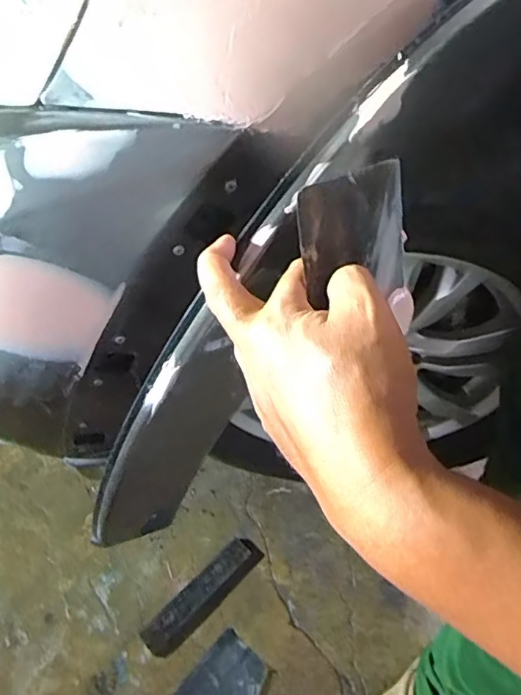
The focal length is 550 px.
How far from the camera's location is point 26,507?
1091 millimetres

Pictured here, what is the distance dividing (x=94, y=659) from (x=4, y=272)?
789mm

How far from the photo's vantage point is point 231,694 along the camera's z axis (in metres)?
0.90

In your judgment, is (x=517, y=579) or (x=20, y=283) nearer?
(x=517, y=579)

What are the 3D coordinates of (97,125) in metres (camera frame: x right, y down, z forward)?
(-0.100, -0.135, 0.335)

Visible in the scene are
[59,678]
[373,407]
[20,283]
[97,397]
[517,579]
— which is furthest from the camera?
[59,678]

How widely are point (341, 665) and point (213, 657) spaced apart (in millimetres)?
218

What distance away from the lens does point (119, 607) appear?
3.154ft

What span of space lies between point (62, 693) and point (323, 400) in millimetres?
937

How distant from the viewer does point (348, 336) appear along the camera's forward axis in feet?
0.78

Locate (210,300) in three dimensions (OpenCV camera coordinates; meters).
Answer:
(-0.027, -0.026, 0.298)

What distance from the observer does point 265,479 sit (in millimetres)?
1094

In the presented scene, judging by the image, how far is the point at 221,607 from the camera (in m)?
0.98

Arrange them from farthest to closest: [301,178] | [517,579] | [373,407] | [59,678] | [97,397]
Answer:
[59,678] > [97,397] > [301,178] > [373,407] > [517,579]

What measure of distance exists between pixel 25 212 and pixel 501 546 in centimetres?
32.7

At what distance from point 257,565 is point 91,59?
0.90 m

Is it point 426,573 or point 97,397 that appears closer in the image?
point 426,573

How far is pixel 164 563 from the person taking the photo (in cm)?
101.2

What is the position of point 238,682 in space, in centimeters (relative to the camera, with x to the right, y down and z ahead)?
(-3.6, 55.3, 90.6)

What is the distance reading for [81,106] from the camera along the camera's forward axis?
0.34 meters

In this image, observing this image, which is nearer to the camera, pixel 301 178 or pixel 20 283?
pixel 301 178

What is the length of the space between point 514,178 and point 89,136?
1.339 ft

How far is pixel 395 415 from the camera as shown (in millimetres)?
221
